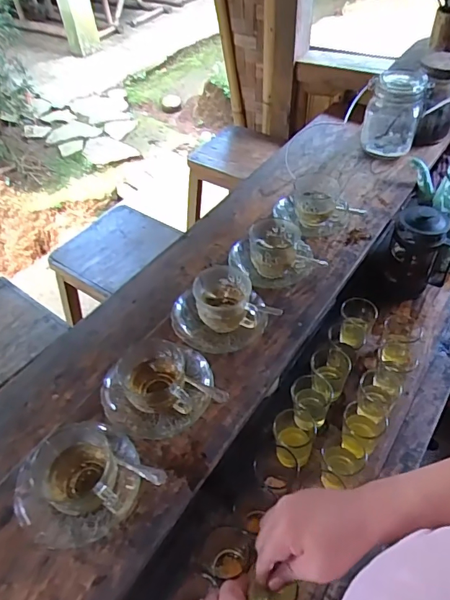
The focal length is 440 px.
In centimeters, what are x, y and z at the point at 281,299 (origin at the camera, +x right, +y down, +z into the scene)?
(8.8, -0.1, 69.3)

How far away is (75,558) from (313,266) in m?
0.51

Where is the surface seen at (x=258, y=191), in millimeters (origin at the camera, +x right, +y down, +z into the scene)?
(84, -277, 1132)

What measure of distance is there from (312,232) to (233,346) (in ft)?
0.91

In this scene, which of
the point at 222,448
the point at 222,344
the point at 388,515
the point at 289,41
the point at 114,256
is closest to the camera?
the point at 388,515

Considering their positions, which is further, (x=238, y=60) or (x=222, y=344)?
(x=238, y=60)

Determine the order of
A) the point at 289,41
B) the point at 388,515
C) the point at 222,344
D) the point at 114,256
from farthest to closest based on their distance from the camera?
the point at 289,41
the point at 114,256
the point at 222,344
the point at 388,515

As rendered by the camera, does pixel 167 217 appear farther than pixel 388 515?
Yes

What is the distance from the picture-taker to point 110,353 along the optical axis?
0.81 meters

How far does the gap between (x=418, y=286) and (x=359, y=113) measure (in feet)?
2.43

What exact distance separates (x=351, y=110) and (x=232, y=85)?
0.44m

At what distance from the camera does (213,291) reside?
66.4 centimetres

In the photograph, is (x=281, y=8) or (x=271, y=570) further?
(x=281, y=8)

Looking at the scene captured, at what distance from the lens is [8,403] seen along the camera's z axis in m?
0.75

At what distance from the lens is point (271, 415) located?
728mm

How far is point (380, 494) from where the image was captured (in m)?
0.45

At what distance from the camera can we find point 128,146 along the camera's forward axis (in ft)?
8.75

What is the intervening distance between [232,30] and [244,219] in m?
0.72

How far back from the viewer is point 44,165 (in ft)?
8.60

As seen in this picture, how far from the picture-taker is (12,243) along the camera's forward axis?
2.48 m

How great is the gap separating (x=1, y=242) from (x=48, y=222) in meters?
0.29

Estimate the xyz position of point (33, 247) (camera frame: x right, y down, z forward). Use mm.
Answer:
(-1076, -297, 2492)

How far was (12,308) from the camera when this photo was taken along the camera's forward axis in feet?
3.43
